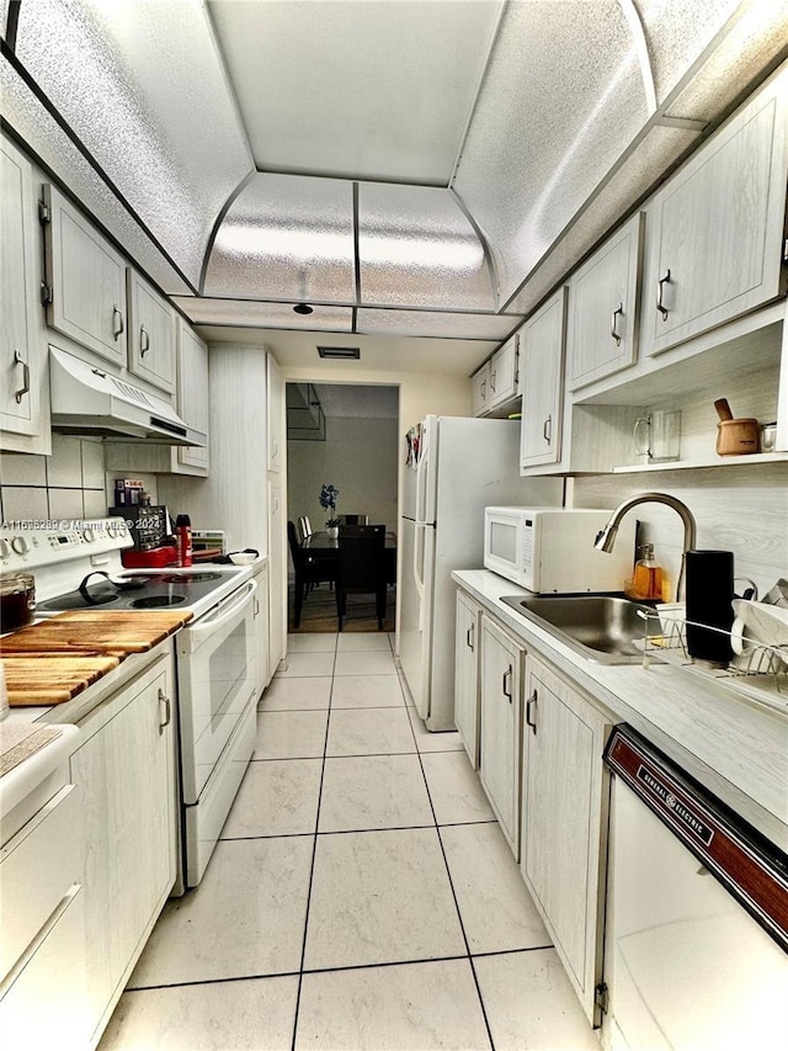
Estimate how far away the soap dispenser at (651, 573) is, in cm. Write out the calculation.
Edges: (650, 543), (646, 602)
Real size ~ 21.9 cm
Apparent size = sqrt((650 - 646)**2 + (602 - 543)**2) = 59 px
Focal length ~ 440 px
Depth = focal length * real size / apparent size = 440 * 21.9 / 59 = 163.3 cm
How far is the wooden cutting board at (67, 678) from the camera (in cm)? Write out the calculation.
Edges: (2, 669), (120, 663)
Real size ~ 24.0 cm
Apparent size = sqrt((120 - 2)**2 + (669 - 663)**2) = 118 px
Depth = focal length * real size / apparent size = 440 * 24.0 / 118 = 89.5 cm
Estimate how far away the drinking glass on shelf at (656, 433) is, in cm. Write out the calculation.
Edges: (656, 411), (656, 463)
Real size ~ 20.2 cm
Apparent size = 463 - 411 = 52 px
Depth = focal length * real size / apparent size = 440 * 20.2 / 52 = 170.9 cm
